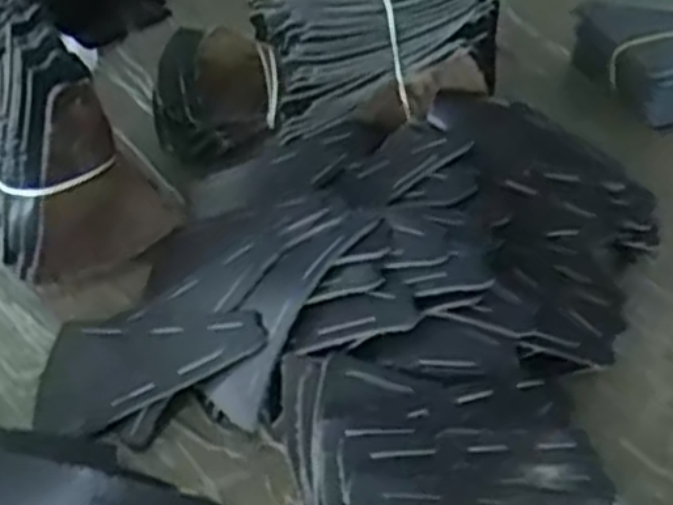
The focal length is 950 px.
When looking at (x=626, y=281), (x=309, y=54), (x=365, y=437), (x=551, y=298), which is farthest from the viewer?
(x=309, y=54)

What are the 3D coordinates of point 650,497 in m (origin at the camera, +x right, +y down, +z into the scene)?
(0.148, 0.116, 0.443)

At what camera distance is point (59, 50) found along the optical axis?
0.471 m

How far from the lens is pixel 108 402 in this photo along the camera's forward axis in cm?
48.2

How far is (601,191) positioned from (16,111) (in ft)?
1.075

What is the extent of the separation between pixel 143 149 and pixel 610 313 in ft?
1.079

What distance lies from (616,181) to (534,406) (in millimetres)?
179

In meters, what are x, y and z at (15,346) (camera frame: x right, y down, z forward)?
(-0.172, 0.050, 0.519)

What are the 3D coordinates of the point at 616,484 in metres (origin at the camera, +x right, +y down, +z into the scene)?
(0.132, 0.109, 0.442)

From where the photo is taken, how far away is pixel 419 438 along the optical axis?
1.409 feet

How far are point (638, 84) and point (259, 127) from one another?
260 mm

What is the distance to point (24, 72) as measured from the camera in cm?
46.8

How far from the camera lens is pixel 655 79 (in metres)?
0.637

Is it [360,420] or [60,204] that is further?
[60,204]

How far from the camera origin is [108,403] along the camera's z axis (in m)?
0.482

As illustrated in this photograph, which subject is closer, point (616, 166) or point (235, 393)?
point (235, 393)

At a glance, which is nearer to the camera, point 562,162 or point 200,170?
point 562,162

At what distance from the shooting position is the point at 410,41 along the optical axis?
598 mm

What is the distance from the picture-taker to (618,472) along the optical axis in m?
0.449

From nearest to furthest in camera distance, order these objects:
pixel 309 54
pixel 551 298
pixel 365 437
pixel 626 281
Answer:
pixel 365 437 → pixel 551 298 → pixel 626 281 → pixel 309 54

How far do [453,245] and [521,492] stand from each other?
0.120 meters

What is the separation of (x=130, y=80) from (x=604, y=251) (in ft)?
1.173

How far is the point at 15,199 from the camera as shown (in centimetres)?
51.7
